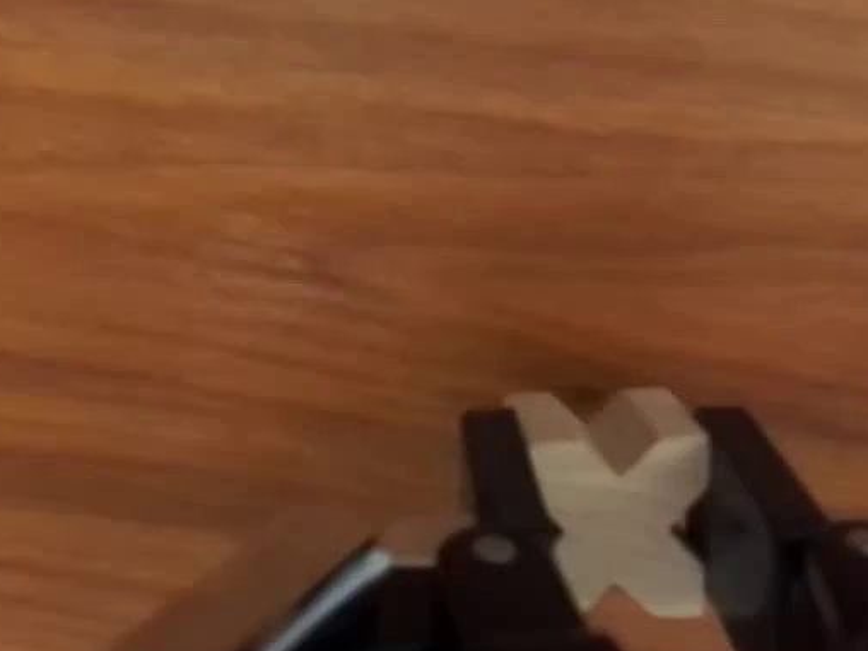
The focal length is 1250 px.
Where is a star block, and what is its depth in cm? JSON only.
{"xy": [627, 516], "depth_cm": 16.1}
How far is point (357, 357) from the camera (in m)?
0.193
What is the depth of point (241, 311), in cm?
19.2
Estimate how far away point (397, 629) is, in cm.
12.1
